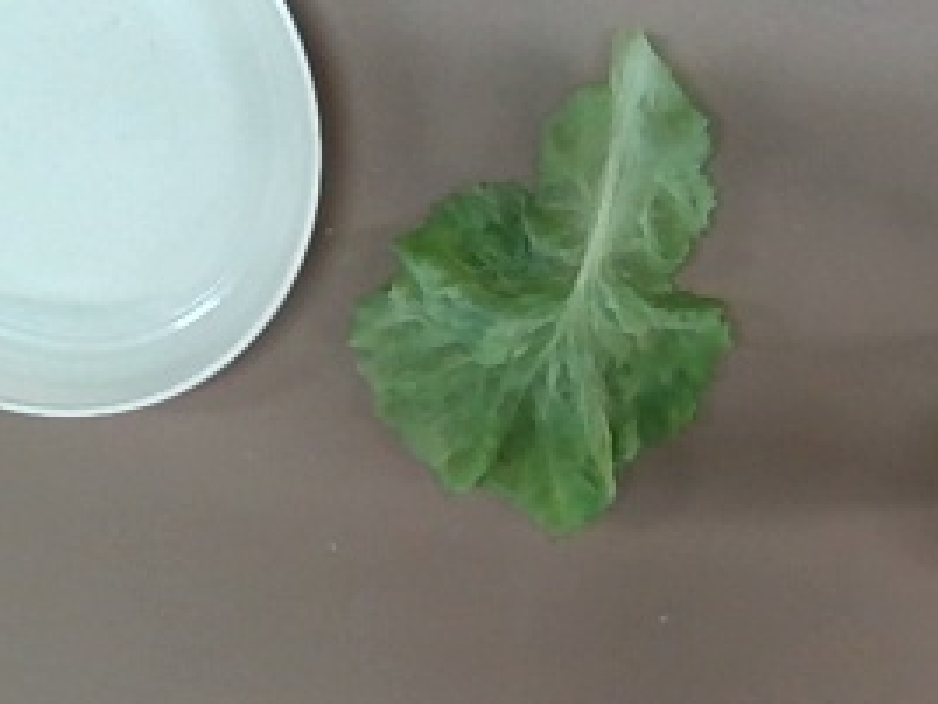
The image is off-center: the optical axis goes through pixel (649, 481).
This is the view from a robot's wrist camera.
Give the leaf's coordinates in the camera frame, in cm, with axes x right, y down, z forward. (-3.8, -4.4, 45.8)
